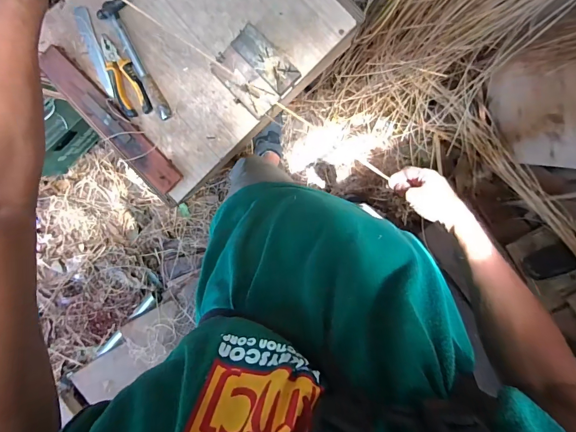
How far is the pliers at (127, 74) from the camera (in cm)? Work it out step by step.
Edge pixels: (102, 36), (137, 116)
Physical span across the view: about 16.3 cm
Apparent span = sqrt((137 - 102)^2 + (116 - 36)^2) = 87 px
Focal length: about 340 px
Depth = focal length * physical span / apparent span = 340 * 16.3 / 87 = 63.7 cm
